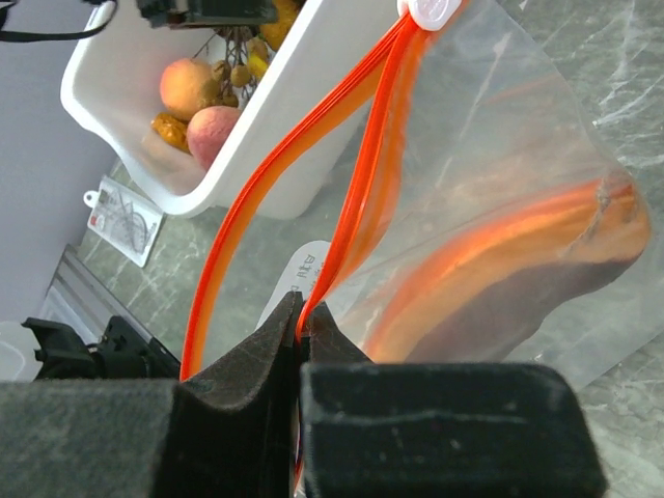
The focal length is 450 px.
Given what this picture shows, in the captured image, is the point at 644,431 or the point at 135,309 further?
the point at 135,309

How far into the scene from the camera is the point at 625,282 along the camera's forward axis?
0.300 m

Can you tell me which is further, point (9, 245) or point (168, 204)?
point (9, 245)

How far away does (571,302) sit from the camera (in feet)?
1.035

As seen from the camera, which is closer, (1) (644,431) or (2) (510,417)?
(2) (510,417)

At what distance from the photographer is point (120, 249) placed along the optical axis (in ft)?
2.040

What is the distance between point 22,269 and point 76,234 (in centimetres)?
9.1

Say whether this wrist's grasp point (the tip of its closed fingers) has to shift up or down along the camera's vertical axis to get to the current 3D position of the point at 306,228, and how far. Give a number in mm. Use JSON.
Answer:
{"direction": "up", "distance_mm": 38}

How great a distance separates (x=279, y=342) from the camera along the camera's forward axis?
96mm

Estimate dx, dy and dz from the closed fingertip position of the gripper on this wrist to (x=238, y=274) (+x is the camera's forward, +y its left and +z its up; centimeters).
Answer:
(34.3, 9.4, -1.0)

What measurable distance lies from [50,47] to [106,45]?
0.160 metres

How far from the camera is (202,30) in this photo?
54.1 cm

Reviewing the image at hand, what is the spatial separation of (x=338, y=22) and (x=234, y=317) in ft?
1.008

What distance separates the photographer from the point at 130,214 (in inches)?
24.52

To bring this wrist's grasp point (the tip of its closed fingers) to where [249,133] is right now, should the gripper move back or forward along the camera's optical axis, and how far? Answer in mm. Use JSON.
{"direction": "forward", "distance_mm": 166}

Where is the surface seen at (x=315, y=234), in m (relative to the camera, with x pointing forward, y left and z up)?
(0.446, 0.016, 0.014)

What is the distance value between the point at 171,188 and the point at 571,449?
14.37 inches

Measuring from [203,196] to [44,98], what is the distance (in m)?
0.442

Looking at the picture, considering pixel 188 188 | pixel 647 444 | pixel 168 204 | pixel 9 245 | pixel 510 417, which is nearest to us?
pixel 510 417

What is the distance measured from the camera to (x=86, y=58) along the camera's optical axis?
1.589 feet

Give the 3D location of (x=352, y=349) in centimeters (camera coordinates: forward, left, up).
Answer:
(9.3, -0.4, -2.1)

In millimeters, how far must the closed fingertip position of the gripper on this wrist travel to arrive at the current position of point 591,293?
246

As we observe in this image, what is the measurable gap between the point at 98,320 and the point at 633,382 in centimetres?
61.9

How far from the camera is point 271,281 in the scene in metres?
0.465

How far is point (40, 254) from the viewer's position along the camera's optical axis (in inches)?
26.85

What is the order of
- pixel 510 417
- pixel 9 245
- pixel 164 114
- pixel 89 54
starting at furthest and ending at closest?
1. pixel 9 245
2. pixel 164 114
3. pixel 89 54
4. pixel 510 417

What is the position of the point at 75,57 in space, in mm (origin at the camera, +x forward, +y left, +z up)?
(485, 283, 211)
